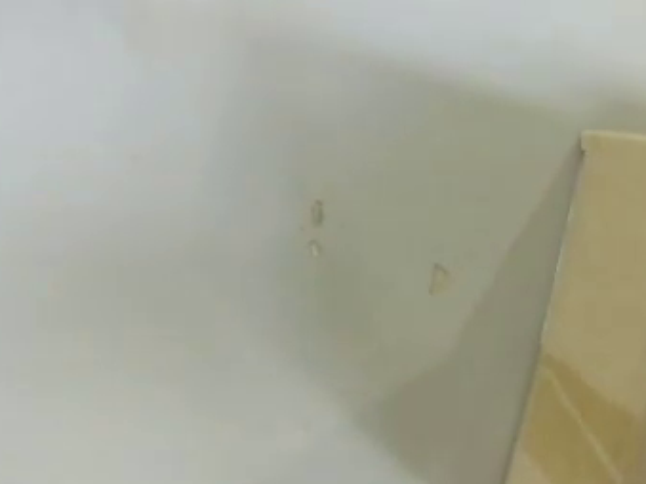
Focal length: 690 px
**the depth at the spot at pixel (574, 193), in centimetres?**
29.0

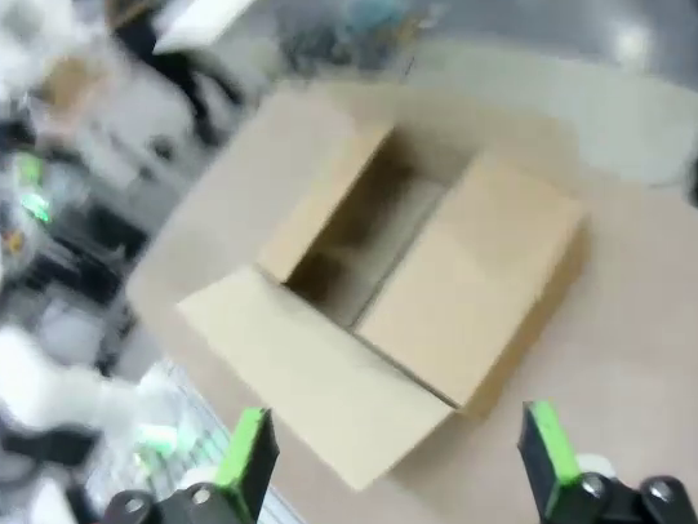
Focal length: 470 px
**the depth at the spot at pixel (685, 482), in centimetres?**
33.9

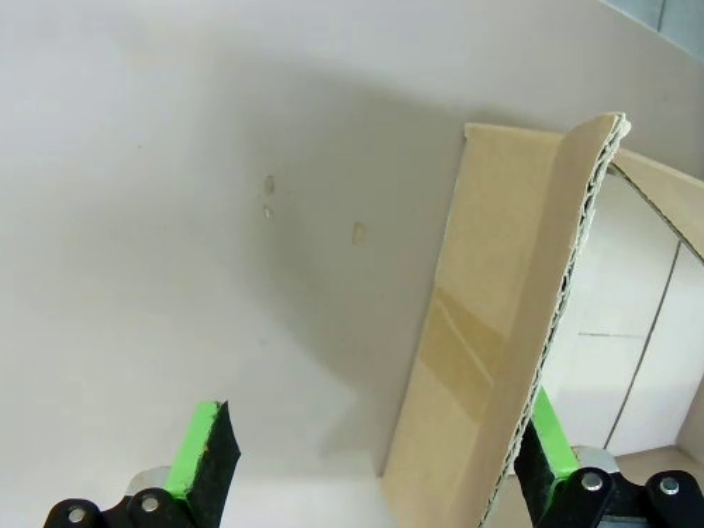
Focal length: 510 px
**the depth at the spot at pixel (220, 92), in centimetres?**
25.0

